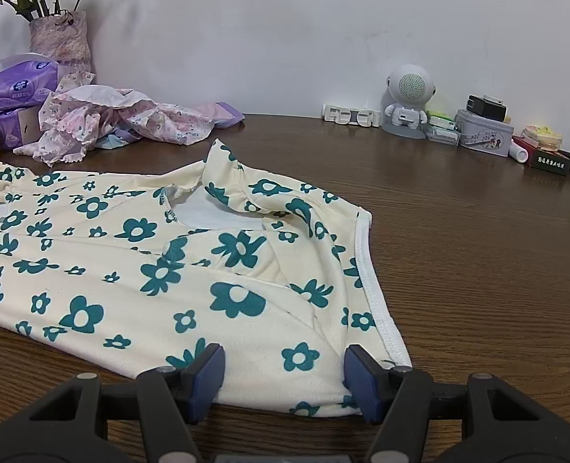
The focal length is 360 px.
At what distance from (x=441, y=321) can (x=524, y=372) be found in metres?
0.062

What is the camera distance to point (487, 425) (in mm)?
58

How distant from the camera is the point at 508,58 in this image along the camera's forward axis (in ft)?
1.872

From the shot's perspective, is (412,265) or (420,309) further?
(412,265)

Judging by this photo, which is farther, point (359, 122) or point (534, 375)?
point (359, 122)

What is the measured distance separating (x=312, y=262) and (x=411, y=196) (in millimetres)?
187

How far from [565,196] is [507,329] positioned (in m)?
0.413

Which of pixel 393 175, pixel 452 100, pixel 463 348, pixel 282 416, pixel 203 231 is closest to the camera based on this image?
pixel 282 416

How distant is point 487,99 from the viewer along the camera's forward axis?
595mm

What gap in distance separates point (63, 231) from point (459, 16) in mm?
721

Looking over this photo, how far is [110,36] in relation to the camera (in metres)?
0.631

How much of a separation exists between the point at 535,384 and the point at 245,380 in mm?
159

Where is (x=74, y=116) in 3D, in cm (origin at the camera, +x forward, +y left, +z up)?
(42.8, 28.9, 16.6)

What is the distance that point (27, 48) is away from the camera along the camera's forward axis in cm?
63.6

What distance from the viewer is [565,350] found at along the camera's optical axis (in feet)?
0.576

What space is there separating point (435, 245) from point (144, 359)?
0.761 ft

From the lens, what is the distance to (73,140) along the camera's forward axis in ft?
1.399

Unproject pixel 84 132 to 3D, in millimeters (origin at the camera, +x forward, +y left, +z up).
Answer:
(425, 267, 139)

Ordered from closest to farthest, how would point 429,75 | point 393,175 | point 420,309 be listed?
1. point 420,309
2. point 393,175
3. point 429,75

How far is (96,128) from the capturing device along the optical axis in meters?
0.439

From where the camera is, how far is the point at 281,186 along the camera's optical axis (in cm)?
29.3

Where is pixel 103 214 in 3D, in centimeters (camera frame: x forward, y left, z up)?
(27.7, 15.0, 1.7)

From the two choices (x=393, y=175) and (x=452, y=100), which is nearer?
(x=393, y=175)
